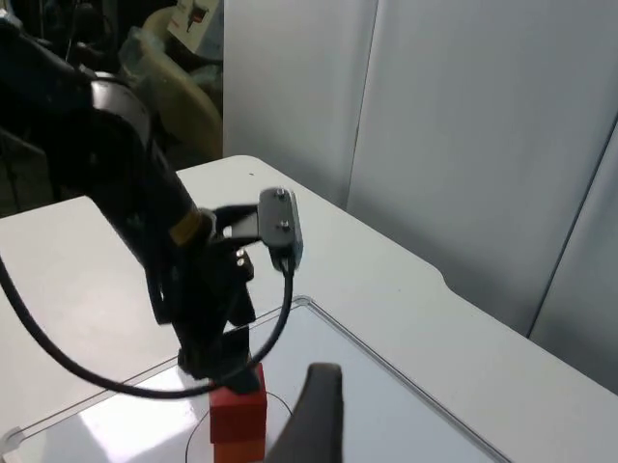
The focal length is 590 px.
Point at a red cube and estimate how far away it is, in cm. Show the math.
Location: (238, 406)
Opposite edges: (210, 405), (267, 402)
Size in pixels = √((267 − 210)² + (405 − 402)²) = 57 px
True size ≈ 4.8 cm
Depth = focal length × true size / size in pixels = 590 × 4.8 / 57 = 49.7 cm
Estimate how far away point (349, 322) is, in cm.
77.6
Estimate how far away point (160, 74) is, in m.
1.971
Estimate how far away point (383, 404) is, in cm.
65.8
